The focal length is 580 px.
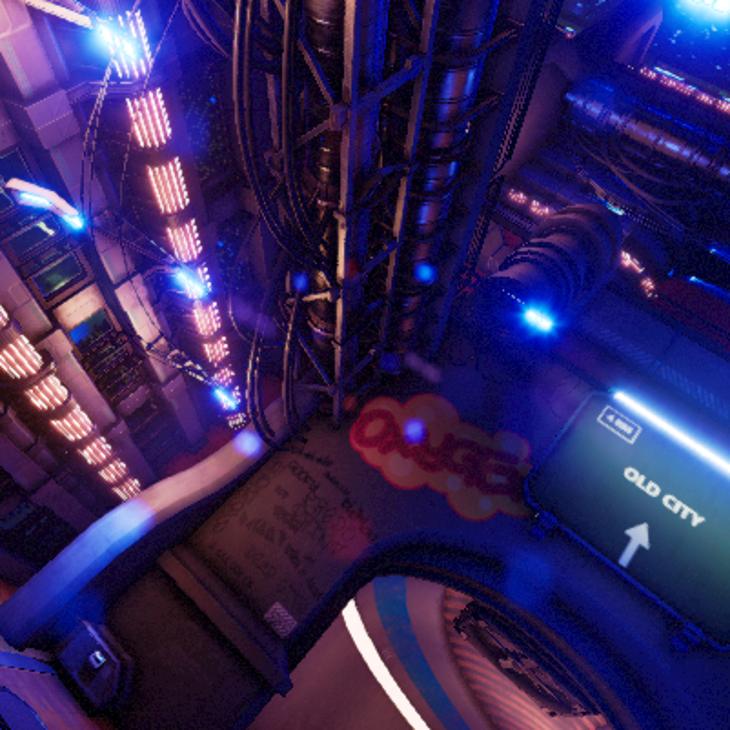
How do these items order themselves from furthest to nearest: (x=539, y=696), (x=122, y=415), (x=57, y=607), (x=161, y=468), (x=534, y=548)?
(x=539, y=696) > (x=161, y=468) > (x=534, y=548) > (x=122, y=415) > (x=57, y=607)

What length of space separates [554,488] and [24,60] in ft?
61.5

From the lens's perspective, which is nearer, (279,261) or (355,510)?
(279,261)

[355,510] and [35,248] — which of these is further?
[355,510]

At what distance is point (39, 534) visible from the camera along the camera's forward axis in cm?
1902

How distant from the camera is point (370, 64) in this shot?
10.1 m

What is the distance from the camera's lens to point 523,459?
21.4m

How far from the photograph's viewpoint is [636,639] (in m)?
18.7

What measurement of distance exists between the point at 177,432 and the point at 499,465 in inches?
463

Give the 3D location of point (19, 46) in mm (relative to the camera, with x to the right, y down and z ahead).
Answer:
(-5599, -5158, 9088)

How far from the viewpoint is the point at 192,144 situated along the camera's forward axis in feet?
46.5

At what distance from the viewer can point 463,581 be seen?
23440mm

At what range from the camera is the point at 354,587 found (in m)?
21.3

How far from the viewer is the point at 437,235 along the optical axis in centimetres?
1550

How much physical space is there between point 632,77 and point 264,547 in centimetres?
4085

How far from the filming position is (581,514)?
1988cm

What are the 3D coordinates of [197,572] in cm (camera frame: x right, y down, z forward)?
(-530, 650, 1844)

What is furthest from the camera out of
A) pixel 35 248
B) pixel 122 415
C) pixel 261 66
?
pixel 122 415

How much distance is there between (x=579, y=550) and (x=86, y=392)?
16254 millimetres

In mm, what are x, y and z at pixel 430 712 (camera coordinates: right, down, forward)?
(4349, 23385, 40279)

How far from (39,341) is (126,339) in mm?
3434

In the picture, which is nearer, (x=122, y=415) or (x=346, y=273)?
(x=346, y=273)

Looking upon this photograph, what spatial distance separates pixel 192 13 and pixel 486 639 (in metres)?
27.2
